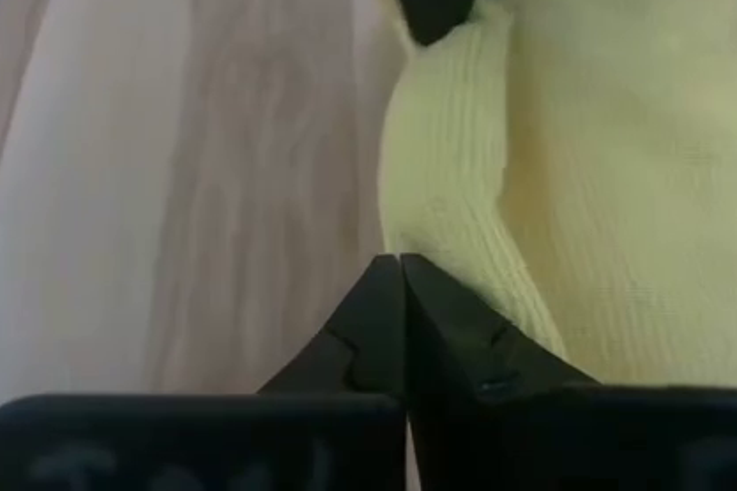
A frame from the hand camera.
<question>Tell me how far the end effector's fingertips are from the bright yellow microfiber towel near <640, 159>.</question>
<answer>About 3.1 in.</answer>
